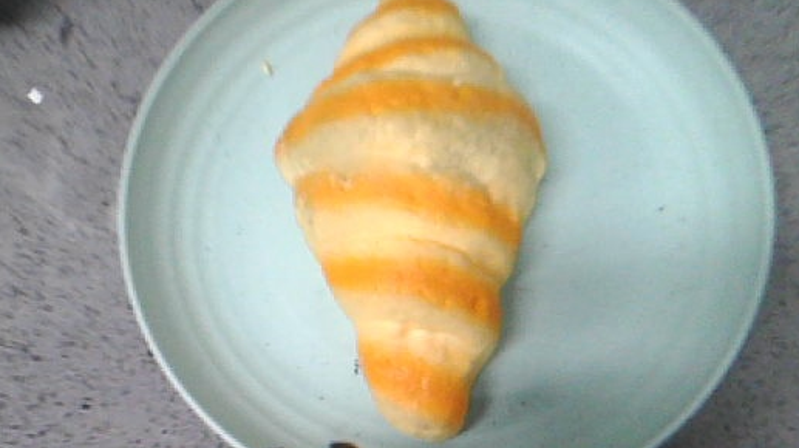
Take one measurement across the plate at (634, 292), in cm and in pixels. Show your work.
Real size ≈ 19.9 cm
Edge pixels: (119, 230), (773, 230)
Size in the image = 773 - 119 = 654 px
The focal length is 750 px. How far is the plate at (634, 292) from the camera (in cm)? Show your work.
Depth = focal length × real size / size in the image = 750 × 19.9 / 654 = 22.8 cm
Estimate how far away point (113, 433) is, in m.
0.257
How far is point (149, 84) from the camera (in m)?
0.293
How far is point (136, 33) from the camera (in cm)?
30.0
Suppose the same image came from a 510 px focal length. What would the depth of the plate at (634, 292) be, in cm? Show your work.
Depth = focal length × real size / size in the image = 510 × 19.9 / 654 = 15.5 cm
